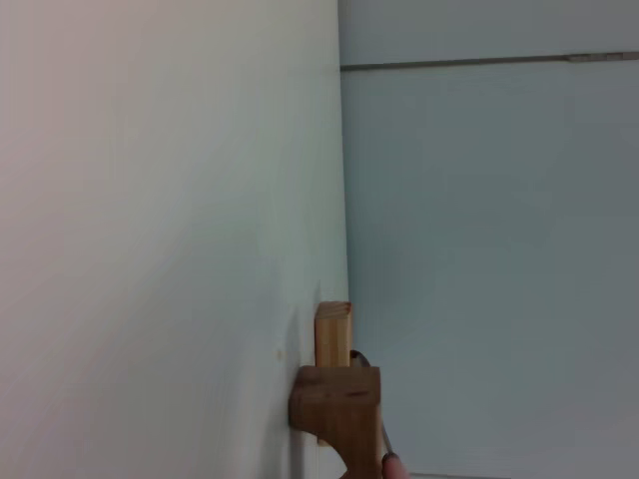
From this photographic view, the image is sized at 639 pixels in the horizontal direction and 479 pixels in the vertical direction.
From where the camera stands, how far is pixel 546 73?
43.6cm

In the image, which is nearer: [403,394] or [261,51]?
[261,51]

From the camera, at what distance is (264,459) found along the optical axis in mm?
164

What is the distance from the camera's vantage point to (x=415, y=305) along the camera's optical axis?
20.38 inches

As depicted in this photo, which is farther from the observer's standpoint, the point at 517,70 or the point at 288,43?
the point at 517,70

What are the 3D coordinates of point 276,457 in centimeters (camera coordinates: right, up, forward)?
(-1.1, -6.4, 18.0)

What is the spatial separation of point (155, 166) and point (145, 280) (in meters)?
0.018

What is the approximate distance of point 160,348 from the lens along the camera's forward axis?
0.096 metres

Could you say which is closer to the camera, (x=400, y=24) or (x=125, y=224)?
(x=125, y=224)

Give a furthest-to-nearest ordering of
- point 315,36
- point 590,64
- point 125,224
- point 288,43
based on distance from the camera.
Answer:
point 590,64 > point 315,36 > point 288,43 > point 125,224

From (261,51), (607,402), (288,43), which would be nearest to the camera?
(261,51)

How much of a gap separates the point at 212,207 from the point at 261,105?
0.195 feet

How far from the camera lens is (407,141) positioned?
0.464 meters

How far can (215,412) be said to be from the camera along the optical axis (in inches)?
4.80

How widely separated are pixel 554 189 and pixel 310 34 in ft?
0.872

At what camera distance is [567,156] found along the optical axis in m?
0.456

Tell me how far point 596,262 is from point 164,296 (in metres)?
0.461

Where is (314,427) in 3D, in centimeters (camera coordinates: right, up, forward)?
(0.0, -6.0, 19.6)

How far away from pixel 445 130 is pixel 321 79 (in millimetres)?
156

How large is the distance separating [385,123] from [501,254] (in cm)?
14.3

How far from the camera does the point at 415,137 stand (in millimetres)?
462

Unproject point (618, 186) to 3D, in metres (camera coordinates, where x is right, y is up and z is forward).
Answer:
(0.229, 0.042, 0.461)

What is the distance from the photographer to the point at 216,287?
0.410ft
